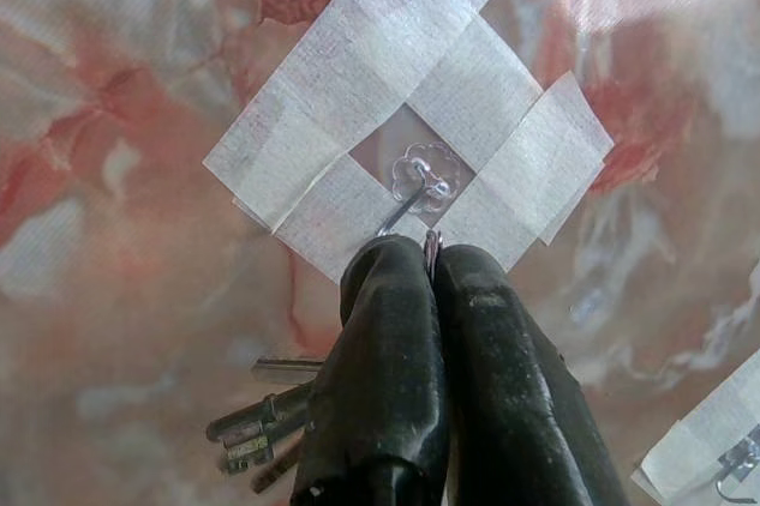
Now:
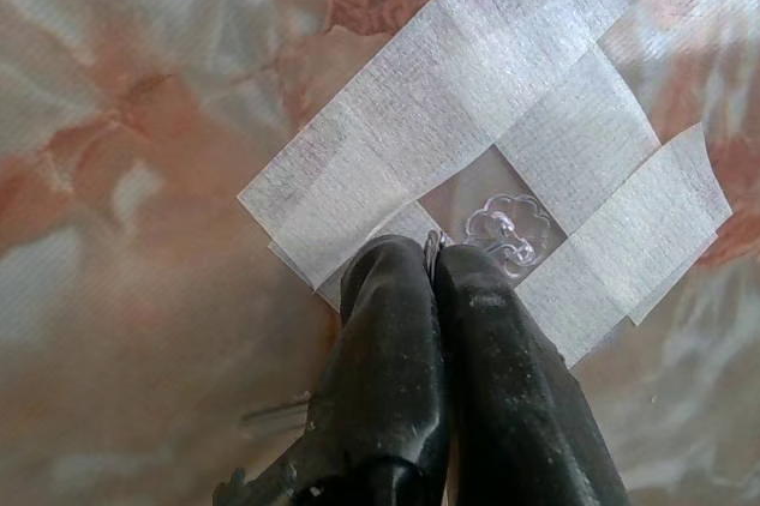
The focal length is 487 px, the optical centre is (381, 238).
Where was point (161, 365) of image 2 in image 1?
[156, 306]
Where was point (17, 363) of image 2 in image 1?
[40, 313]
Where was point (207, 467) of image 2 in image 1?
[203, 391]
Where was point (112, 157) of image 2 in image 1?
[99, 138]
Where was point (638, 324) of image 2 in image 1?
[548, 244]
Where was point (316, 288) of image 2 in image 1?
[274, 232]
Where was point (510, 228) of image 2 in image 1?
[427, 169]
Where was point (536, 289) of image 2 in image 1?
[456, 220]
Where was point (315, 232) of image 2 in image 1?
[269, 186]
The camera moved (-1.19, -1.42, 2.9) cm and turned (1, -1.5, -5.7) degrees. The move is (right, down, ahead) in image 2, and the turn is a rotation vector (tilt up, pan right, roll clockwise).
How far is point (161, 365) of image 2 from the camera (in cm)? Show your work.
Match in image 1: (156, 306)
Lens distortion: small
With the camera's turn undone = (156, 306) rotated by (-1, 1.5, 5.7) degrees = (165, 292)
Shift in y = 292 − 365 = -73 px
Pixels from centre = 292 − 238 = 54 px
Depth = (focal length × move down − pixels from centre × move ahead) / shift = (487 × (-1.42) − 54 × 2.9) / (-73) = (-691.54 − 156.6) / (-73) = -848.14 / (-73) = 11.6 cm
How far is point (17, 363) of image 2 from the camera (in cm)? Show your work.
Match in image 1: (40, 313)
Lens distortion: small
With the camera's turn undone = (40, 313) rotated by (-1, 1.5, 5.7) degrees = (52, 287)
Shift in y = 287 − 363 = -76 px
Pixels from centre = 287 − 238 = 49 px
Depth = (focal length × move down − pixels from centre × move ahead) / shift = (487 × (-1.42) − 49 × 2.9) / (-76) = (-691.54 − 142.1) / (-76) = -833.64 / (-76) = 11.0 cm
